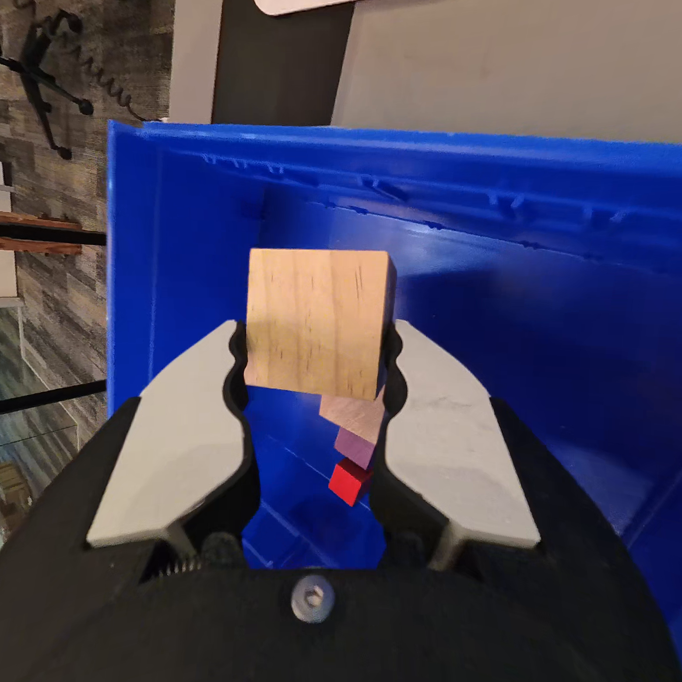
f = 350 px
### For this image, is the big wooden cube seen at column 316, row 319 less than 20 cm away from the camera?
Yes.

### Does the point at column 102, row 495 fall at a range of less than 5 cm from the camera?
No.

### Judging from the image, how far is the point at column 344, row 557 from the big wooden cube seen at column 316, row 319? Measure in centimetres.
About 15.6 cm.

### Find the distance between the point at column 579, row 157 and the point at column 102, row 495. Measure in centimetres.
About 11.3 cm.

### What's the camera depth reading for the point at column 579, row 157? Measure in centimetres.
About 7.5 cm.

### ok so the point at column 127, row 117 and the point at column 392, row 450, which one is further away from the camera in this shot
The point at column 127, row 117.

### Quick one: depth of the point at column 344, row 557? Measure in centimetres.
About 20.2 cm.

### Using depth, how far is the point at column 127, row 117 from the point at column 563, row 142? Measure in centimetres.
About 210.8 cm.

